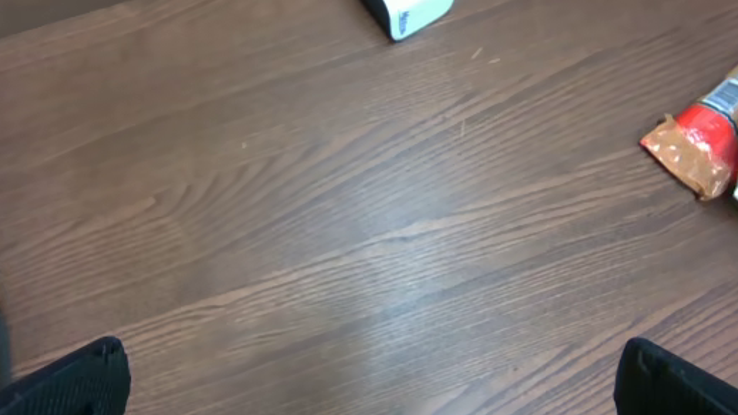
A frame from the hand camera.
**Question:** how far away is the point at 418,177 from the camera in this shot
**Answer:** 19.7in

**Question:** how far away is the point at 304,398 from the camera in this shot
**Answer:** 17.5in

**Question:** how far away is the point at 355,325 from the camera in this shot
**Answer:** 18.1in

